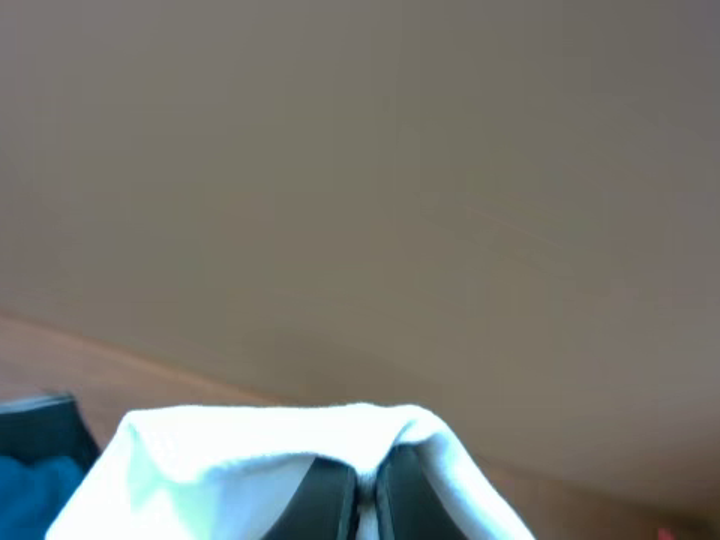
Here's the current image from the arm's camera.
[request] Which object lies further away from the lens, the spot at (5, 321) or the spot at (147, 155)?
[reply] the spot at (5, 321)
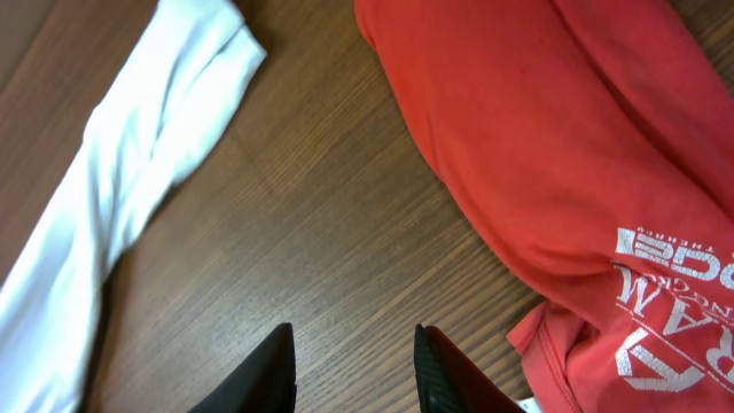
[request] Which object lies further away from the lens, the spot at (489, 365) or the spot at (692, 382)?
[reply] the spot at (489, 365)
